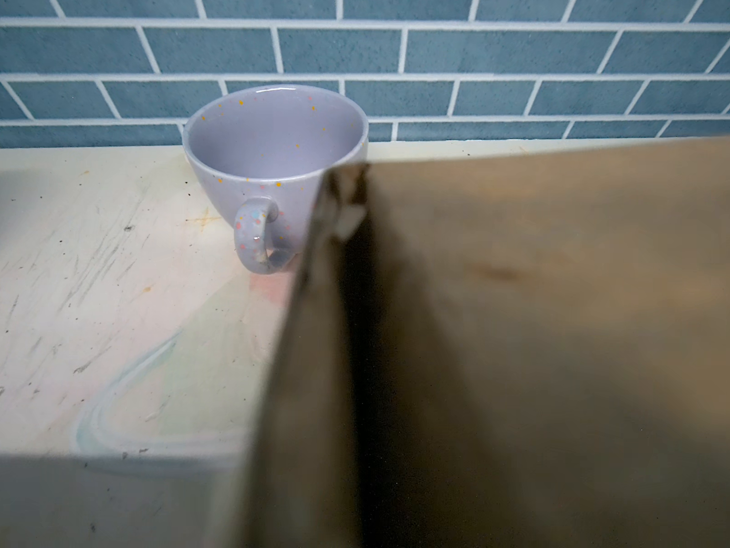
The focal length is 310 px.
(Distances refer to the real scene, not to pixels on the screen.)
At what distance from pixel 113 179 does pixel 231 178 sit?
219mm

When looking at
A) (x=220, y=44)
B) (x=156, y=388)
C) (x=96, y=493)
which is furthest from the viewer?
(x=220, y=44)

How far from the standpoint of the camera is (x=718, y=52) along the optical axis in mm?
353

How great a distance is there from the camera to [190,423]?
16.5cm

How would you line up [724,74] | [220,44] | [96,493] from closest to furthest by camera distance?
[96,493] < [220,44] < [724,74]

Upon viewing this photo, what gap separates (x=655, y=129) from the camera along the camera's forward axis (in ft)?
1.342

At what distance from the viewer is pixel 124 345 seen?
7.64 inches

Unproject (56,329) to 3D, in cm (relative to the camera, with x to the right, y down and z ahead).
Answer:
(-20.5, 3.5, 20.0)

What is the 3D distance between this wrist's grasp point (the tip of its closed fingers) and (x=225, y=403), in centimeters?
11.5

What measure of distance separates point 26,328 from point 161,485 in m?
0.150

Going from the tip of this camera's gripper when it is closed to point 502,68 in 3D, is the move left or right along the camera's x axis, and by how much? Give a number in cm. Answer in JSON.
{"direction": "right", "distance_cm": 14.9}

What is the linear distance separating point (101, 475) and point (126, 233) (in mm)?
181

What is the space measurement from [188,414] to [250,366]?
0.040m

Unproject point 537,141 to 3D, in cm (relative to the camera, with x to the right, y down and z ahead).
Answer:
(19.8, -14.0, 36.8)

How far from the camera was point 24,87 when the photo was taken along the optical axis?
0.333 metres

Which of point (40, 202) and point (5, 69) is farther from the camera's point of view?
point (5, 69)

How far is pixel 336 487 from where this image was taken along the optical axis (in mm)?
126

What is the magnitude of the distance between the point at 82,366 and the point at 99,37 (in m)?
0.300

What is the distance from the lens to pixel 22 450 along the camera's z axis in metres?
0.155

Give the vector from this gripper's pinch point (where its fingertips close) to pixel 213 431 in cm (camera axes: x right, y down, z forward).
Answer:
(-8.2, 2.2, 7.2)

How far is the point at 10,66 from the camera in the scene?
1.049 feet

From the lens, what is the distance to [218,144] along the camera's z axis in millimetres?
230

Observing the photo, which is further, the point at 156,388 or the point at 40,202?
the point at 40,202

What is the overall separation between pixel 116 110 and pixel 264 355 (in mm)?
344

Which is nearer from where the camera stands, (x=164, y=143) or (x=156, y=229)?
(x=156, y=229)

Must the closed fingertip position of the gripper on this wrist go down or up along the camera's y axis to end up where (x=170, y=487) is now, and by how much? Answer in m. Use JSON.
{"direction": "down", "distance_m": 0.042}

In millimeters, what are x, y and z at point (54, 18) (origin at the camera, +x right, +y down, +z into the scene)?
(-282, -217, 297)
